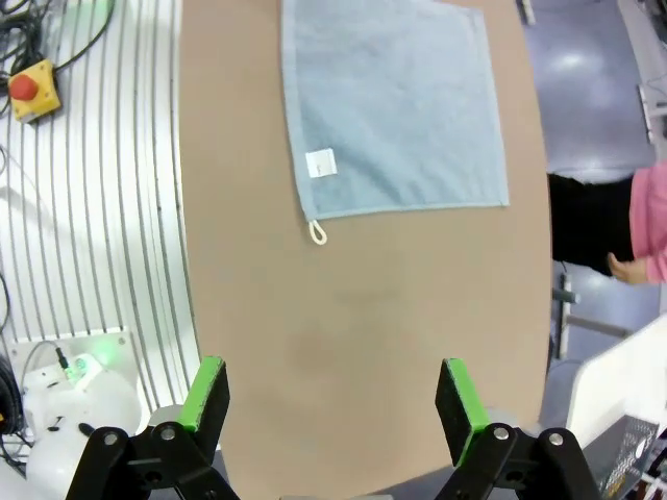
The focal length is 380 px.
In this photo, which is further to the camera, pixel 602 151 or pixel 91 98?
pixel 602 151

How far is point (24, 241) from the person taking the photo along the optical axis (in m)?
0.45

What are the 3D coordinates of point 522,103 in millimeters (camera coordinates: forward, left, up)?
(570, -330, 273)

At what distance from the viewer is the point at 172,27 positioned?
1.635 ft

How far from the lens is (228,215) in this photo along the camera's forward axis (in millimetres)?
430

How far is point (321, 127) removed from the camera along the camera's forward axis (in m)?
0.46

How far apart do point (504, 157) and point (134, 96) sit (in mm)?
601

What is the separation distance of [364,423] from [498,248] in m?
0.34

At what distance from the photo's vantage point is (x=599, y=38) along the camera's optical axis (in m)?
1.96

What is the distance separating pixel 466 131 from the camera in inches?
20.86

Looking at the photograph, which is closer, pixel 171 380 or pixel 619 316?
pixel 171 380

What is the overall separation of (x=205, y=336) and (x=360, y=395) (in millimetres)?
226

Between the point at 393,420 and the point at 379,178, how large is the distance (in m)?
0.35

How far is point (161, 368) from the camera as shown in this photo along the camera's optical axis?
1.775ft

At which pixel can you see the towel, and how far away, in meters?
[391, 104], 0.486 meters

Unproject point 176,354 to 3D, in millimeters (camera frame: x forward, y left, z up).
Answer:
(549, 251, -152)

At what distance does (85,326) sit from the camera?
1.626 ft

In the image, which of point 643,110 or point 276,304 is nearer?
point 276,304
